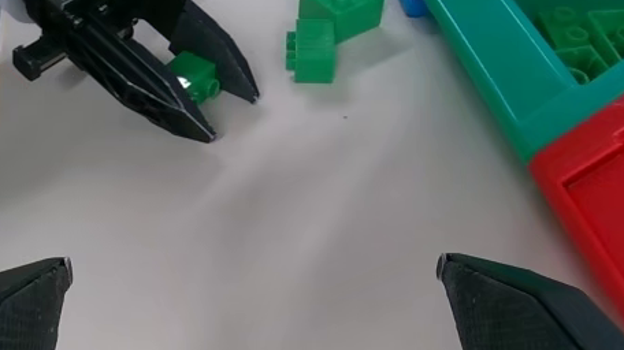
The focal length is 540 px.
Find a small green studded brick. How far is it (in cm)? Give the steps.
Location: (311, 45)
Edges: (311, 19), (311, 82)
Apparent span = 82 - 19 = 63 px
Real span: about 3.3 cm
Distance from the camera = focal length * real span / apparent span = 540 * 3.3 / 63 = 28.3 cm
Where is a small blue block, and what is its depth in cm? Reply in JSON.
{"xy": [413, 6], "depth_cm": 29.4}
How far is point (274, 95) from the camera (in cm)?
27.5
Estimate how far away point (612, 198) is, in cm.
18.1
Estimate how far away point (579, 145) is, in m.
0.188
